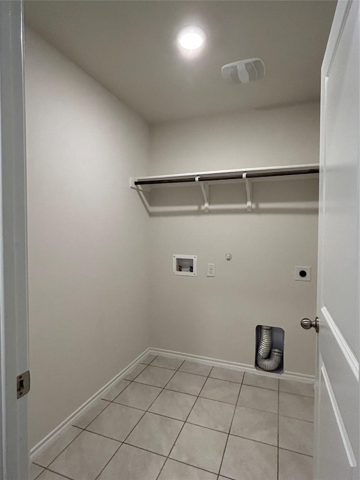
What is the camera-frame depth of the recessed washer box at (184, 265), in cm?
286.1
